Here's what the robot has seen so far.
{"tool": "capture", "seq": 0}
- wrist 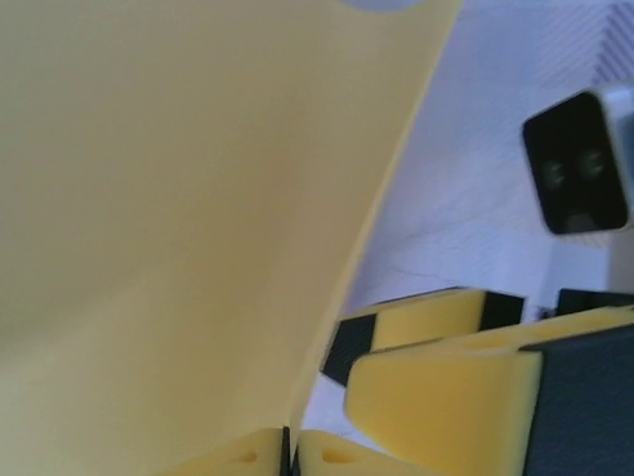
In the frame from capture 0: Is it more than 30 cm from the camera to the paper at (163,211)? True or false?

False

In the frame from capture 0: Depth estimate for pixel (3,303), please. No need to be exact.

9 cm

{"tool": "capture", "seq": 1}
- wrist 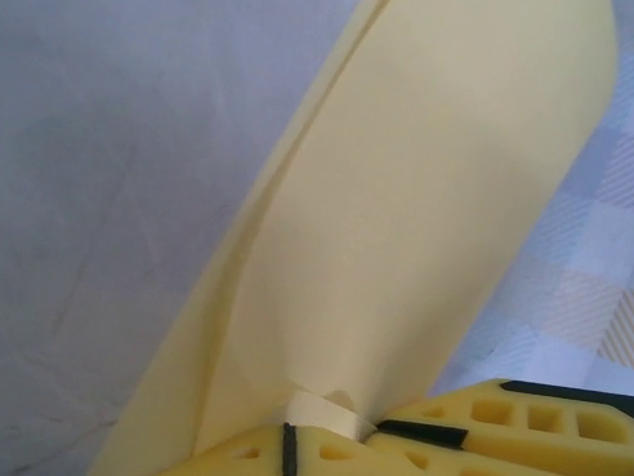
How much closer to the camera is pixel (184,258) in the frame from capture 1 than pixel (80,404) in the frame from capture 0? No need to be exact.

5 cm

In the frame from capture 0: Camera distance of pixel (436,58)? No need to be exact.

23 cm

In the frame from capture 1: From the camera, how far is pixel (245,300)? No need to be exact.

7 cm

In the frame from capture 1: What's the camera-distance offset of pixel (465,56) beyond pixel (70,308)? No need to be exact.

5 cm

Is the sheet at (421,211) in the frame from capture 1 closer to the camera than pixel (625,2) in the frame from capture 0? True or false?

True

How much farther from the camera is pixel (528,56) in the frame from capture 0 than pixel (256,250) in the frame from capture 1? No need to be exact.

27 cm

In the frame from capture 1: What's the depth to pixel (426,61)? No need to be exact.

9 cm

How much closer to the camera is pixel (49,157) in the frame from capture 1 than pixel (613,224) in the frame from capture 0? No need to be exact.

11 cm

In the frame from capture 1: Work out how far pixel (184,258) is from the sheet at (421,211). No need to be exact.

6 cm

